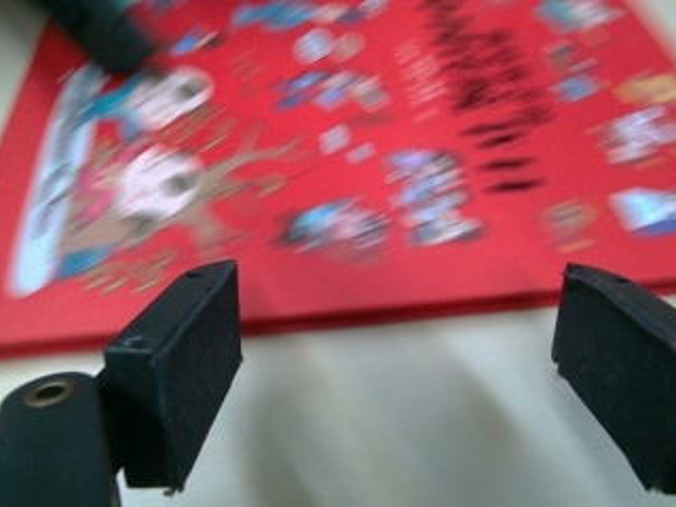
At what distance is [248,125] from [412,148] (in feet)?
0.177

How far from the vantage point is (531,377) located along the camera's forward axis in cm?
11.9

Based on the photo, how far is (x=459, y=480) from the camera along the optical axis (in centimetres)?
10.5

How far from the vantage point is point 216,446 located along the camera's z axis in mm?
108

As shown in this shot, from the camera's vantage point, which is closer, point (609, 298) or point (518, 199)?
point (609, 298)

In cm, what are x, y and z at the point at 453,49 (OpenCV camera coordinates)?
(4.4, -7.8, 17.3)

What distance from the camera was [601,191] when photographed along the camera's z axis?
0.140 metres

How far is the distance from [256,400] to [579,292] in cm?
7.8

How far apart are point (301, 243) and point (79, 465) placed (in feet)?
0.236

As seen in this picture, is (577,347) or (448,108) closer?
(577,347)

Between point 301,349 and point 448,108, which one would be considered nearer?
point 301,349

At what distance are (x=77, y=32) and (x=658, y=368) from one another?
17.2 centimetres

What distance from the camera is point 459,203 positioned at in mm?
136

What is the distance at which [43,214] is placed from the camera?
0.133 metres

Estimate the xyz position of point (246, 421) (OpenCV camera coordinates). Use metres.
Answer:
(-0.022, 0.041, 0.112)

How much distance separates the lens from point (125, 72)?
15.9 centimetres

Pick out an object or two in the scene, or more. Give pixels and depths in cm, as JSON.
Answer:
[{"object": "blurred book", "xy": [381, 136], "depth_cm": 14.9}]

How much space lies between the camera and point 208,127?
150mm
